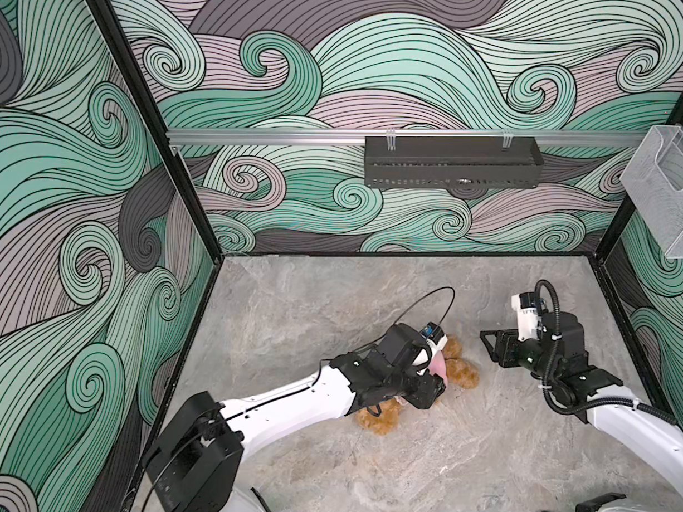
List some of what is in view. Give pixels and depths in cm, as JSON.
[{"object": "back aluminium rail", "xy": [172, 136], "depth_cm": 96.0}]
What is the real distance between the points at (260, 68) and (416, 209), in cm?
51.6
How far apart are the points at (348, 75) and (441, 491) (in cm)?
89.3
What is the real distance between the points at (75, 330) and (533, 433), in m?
0.926
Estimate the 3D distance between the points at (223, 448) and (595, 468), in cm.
75.8
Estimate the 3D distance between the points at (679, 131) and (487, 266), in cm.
55.2
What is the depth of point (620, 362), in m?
1.000
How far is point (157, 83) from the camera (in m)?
0.889
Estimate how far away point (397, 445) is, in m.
0.868
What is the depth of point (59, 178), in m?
0.694
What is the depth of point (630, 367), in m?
0.991
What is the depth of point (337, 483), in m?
0.817
